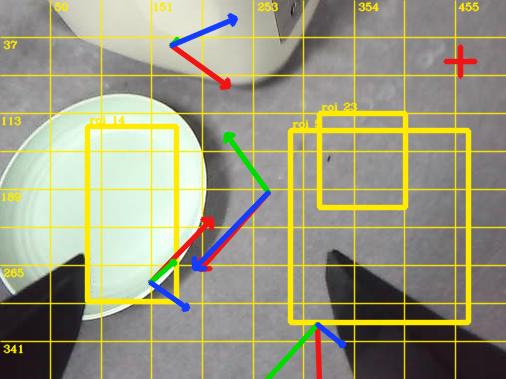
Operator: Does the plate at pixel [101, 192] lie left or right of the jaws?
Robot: Left
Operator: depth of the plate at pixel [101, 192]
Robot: About 403mm
